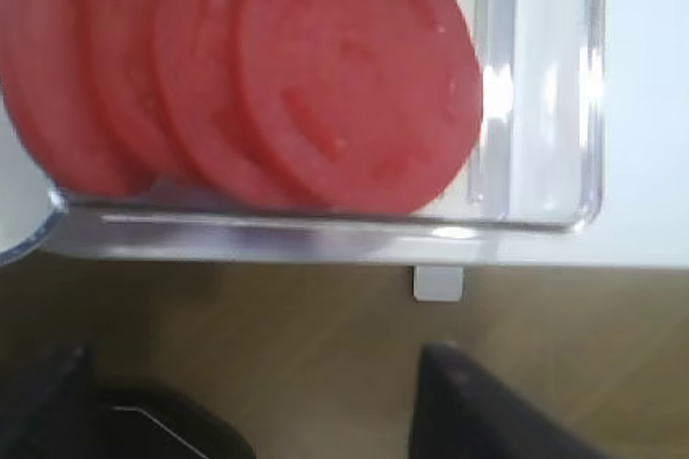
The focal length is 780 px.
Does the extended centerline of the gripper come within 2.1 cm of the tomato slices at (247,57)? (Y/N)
N
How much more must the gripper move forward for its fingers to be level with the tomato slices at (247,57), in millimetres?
about 86 mm
